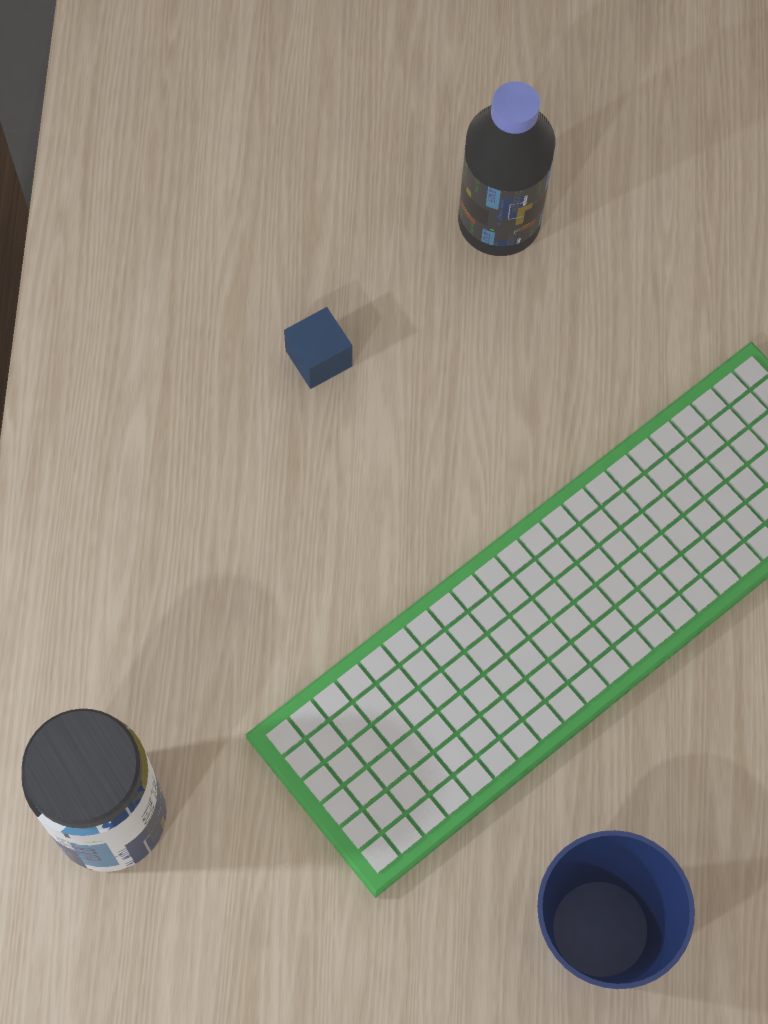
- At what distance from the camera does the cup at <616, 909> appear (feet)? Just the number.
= 4.0
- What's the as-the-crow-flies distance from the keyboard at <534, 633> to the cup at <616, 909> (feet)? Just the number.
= 0.6
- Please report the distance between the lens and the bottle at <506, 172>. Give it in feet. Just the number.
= 4.2
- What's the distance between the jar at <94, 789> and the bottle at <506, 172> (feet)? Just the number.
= 1.6
